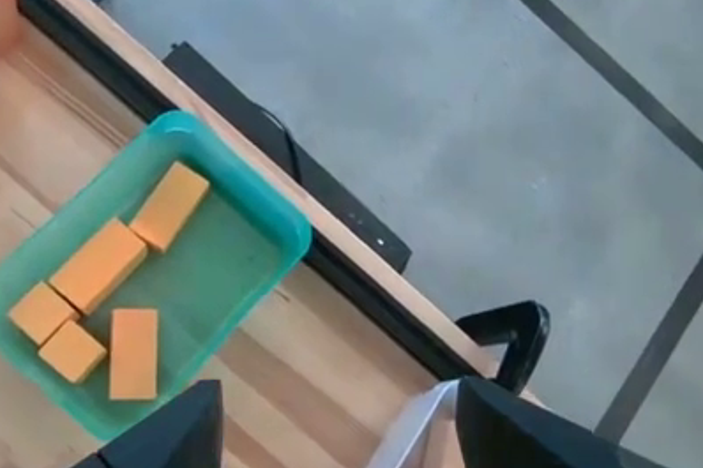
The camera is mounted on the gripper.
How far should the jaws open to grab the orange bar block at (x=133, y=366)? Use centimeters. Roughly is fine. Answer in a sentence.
Edge to edge, the orange bar block at (x=133, y=366) spans 3 centimeters.
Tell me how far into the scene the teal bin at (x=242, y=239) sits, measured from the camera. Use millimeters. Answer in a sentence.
From the viewpoint of this photo, the teal bin at (x=242, y=239) is 429 millimeters away.
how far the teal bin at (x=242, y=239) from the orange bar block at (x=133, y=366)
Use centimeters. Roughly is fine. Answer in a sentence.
The straight-line distance between the teal bin at (x=242, y=239) and the orange bar block at (x=133, y=366) is 12 centimeters.
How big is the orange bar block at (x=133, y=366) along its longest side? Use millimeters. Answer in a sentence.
The estimate for the length of the orange bar block at (x=133, y=366) is 61 millimeters.
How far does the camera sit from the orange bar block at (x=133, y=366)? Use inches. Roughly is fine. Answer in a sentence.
Relative to the camera, the orange bar block at (x=133, y=366) sits at a depth of 15 inches.
